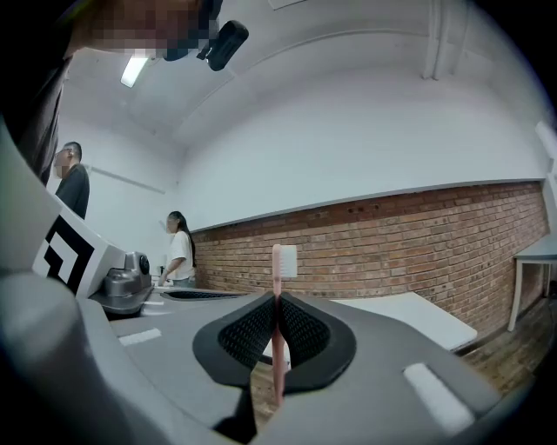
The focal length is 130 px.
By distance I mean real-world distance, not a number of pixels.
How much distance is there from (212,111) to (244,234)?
6.014 feet

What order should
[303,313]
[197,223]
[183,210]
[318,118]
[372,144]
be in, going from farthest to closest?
1. [183,210]
2. [197,223]
3. [318,118]
4. [372,144]
5. [303,313]

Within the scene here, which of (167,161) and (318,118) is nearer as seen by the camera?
(318,118)

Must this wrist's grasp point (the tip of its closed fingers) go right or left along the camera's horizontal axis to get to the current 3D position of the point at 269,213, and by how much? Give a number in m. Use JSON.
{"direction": "left", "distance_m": 0.069}

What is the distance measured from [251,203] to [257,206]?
64 millimetres

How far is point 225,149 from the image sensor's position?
56.01 inches

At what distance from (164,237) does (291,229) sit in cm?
183.4

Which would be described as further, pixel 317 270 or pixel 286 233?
pixel 286 233

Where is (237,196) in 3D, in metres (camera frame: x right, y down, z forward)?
(-0.390, -0.244, 1.174)

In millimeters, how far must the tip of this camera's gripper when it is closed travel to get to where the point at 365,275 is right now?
911

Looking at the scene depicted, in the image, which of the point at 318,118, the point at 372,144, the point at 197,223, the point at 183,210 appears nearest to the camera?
the point at 372,144

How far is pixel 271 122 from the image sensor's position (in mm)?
1189

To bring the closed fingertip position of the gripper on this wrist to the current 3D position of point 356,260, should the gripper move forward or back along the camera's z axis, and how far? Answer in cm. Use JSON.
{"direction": "forward", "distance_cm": 68.6}

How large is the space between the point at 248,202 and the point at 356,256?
3.055 feet

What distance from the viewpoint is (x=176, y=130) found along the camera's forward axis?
157.6 centimetres

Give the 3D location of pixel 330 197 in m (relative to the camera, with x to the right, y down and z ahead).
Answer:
(0.334, -0.167, 0.819)

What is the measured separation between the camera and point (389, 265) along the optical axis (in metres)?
0.688

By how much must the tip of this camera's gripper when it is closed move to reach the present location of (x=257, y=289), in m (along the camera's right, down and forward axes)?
(-0.184, 0.527, 0.957)

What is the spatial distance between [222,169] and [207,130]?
3.603 ft

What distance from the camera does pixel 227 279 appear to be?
1.227 m

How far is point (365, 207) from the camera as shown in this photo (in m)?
0.825

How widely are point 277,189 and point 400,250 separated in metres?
0.985

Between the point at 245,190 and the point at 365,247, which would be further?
the point at 245,190

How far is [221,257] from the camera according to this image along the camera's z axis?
1.316 metres

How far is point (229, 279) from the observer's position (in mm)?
1216

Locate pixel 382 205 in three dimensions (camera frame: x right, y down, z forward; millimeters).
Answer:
(719, -123, 775)

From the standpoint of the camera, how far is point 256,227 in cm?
119.0
